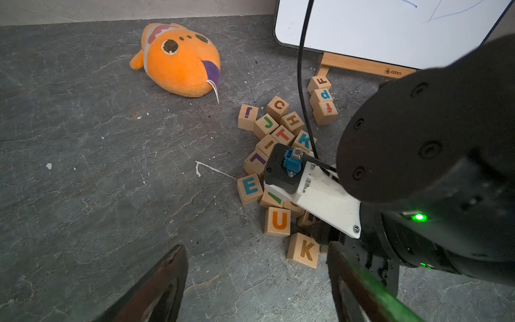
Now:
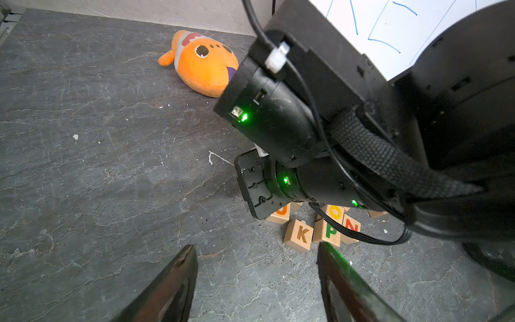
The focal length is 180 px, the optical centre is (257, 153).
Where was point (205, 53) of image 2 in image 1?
[174, 48]
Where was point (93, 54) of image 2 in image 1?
[61, 67]
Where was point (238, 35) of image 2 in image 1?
[221, 18]
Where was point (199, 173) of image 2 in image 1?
[186, 188]
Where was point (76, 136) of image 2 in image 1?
[49, 165]
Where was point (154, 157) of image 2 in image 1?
[135, 177]
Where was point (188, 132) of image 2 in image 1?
[171, 142]
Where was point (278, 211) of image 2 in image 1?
[277, 225]
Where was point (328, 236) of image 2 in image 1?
hidden
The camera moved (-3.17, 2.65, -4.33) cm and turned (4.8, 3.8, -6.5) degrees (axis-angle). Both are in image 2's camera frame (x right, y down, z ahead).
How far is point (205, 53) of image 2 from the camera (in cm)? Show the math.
Same point in image 1: (174, 48)
Lens distortion: small, but non-square pixels can throw off triangulation
Depth ≈ 29.9 cm
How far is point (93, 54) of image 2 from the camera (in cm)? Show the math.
Same point in image 1: (61, 67)
Lens distortion: small, but non-square pixels can throw off triangulation
Depth ≈ 35.9 cm
